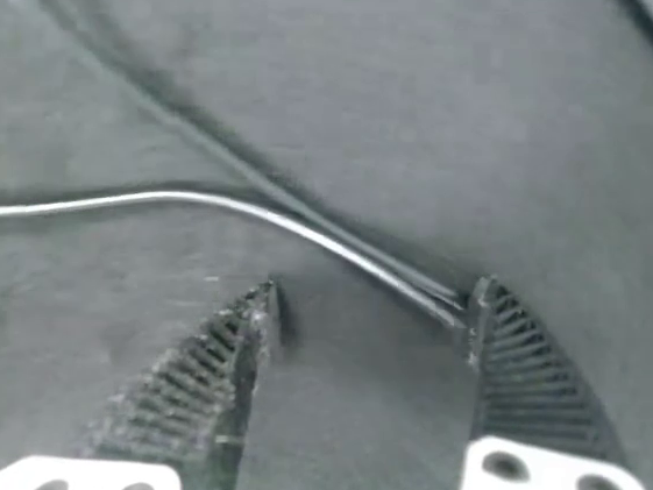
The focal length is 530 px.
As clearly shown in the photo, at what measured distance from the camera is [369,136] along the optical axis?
0.115 meters

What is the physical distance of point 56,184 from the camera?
115mm

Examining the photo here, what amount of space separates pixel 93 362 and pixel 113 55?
0.236 feet

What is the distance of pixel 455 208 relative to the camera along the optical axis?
12.0 centimetres

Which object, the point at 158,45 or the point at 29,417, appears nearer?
the point at 158,45

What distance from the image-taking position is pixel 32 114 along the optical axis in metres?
0.110

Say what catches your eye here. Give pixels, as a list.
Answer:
- cord [162,199]

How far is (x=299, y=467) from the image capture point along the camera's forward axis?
0.139 m

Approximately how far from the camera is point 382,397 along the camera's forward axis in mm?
134

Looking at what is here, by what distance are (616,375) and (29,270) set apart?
0.144 meters

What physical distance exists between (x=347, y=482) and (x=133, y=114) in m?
0.105

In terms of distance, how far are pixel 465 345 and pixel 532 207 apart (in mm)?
36

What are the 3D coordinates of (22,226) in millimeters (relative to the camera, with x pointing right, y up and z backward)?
(-68, 4, -118)

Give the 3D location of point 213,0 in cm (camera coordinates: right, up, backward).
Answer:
(-2.3, 4.9, -10.5)

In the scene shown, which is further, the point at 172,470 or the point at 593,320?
the point at 593,320

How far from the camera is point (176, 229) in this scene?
0.119m

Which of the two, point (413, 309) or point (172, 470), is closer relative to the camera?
point (172, 470)

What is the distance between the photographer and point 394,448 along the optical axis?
0.454ft
